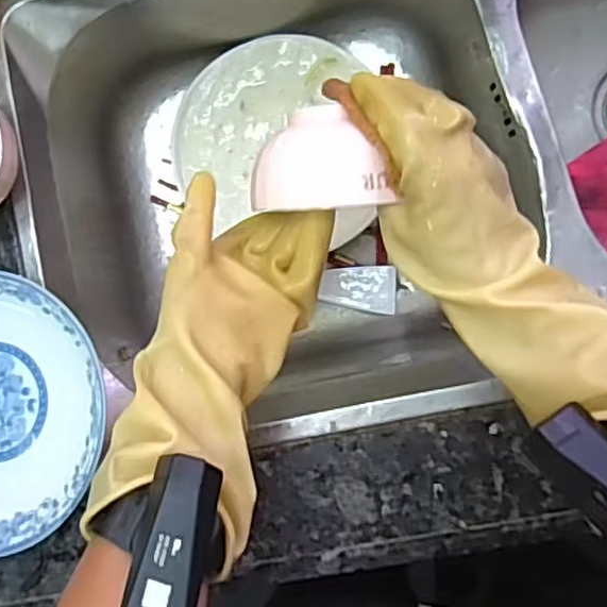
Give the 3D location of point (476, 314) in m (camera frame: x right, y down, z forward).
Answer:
(0.093, 0.001, 0.397)

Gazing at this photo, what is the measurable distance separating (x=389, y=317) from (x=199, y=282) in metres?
0.32

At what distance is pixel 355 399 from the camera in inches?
19.89

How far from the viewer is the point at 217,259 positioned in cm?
42.5

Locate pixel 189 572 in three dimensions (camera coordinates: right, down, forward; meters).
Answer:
(-0.055, 0.116, 0.323)

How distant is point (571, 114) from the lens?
2.178 feet

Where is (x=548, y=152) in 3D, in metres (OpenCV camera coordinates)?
(0.176, -0.116, 0.507)

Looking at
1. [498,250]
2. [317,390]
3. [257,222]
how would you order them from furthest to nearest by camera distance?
[317,390] > [257,222] > [498,250]

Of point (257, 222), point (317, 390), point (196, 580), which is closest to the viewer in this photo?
point (196, 580)

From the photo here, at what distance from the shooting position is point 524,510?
49.2 cm

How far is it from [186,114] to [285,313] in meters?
0.32

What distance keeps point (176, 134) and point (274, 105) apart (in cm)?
10.7

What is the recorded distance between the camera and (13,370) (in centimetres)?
49.5

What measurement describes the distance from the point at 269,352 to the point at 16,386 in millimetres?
212

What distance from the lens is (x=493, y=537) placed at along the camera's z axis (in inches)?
19.39

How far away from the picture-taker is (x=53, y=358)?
48.5cm

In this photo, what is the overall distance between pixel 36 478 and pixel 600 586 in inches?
15.10

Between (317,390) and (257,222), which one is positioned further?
(317,390)

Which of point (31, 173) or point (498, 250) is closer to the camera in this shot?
point (498, 250)

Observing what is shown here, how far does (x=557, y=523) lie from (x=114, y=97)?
514 mm

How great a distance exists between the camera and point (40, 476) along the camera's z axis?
488 mm

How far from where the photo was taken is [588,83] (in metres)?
0.67
